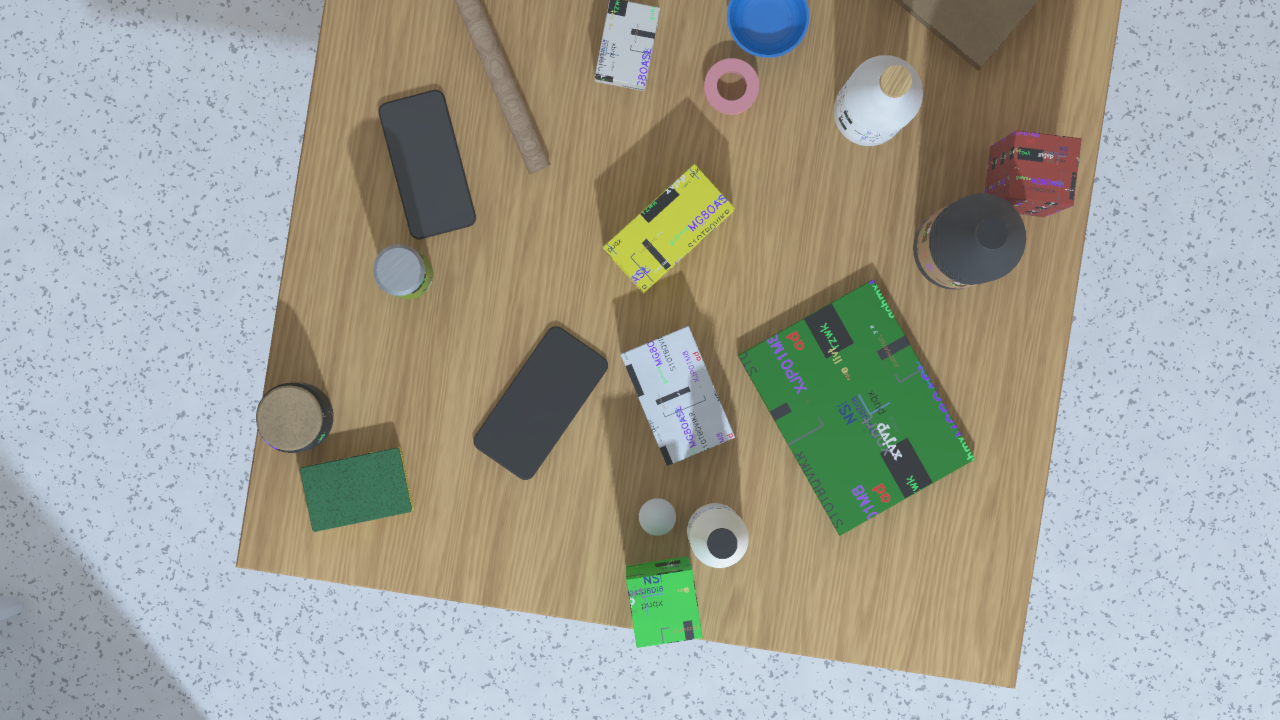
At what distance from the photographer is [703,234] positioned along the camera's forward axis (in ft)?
9.48

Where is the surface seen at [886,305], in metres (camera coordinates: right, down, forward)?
(0.263, -0.058, 2.942)

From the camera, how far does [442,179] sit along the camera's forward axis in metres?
2.95

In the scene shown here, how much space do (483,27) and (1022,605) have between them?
33.27 inches

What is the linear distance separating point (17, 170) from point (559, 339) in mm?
1267

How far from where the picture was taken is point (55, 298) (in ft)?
12.82

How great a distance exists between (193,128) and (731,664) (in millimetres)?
1075

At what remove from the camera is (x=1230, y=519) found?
3913 mm

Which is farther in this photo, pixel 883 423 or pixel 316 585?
pixel 316 585

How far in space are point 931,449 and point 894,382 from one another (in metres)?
0.08

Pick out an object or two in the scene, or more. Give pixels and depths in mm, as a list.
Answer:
- can [403,271]: 2826 mm

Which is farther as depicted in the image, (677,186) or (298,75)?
(298,75)

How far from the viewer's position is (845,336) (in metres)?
2.94

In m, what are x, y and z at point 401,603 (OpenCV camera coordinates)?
(-0.337, 0.345, 3.907)

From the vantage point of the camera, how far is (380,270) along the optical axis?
2826mm

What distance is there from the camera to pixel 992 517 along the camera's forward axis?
9.717ft

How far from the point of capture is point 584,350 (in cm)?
295.2
